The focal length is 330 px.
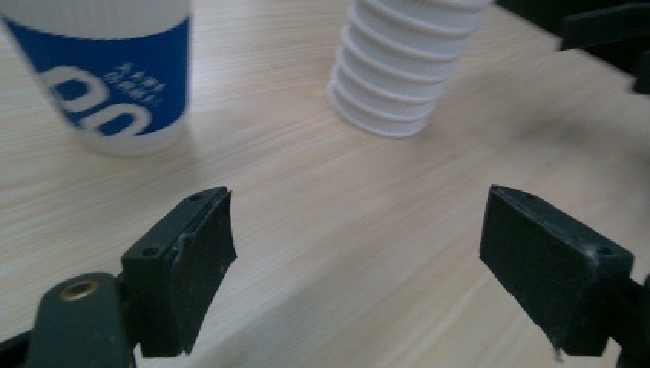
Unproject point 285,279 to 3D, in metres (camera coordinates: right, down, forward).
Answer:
(-0.018, 0.043, 0.150)

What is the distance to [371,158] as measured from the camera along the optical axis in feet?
0.710

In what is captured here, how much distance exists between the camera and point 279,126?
0.217 meters

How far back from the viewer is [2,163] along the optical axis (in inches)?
6.16

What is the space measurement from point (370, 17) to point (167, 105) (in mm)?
120

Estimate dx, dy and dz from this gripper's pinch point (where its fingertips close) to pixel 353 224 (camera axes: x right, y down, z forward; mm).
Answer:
(5, 14, 65)

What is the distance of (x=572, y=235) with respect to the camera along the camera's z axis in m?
0.061

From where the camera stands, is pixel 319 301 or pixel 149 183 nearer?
pixel 319 301

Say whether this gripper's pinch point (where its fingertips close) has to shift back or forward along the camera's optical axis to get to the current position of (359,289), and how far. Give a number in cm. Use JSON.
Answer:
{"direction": "forward", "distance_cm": 4.1}

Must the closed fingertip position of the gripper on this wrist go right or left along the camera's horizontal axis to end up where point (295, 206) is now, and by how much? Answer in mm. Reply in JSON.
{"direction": "left", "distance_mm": 26}

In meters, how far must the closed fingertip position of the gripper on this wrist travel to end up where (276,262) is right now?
0.059

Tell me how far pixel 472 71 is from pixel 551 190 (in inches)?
6.33

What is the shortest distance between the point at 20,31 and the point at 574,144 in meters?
0.369

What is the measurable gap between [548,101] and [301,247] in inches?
12.39

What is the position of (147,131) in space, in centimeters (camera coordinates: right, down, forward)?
(-8.9, -2.7, 16.7)

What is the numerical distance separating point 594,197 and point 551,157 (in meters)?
0.042

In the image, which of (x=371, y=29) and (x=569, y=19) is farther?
(x=569, y=19)

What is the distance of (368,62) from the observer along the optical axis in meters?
0.201

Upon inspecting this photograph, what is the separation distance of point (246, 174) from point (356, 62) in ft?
0.324

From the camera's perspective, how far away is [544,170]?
252mm

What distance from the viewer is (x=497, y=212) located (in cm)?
8.0

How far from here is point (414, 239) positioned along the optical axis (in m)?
0.181

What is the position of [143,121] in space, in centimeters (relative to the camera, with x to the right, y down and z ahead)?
(-8.8, -3.0, 16.0)

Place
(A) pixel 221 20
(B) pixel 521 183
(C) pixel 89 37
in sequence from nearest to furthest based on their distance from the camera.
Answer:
(C) pixel 89 37, (B) pixel 521 183, (A) pixel 221 20

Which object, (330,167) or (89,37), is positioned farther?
(330,167)

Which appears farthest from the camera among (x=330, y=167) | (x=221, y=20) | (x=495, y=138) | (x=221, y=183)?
(x=221, y=20)

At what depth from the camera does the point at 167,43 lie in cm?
14.0
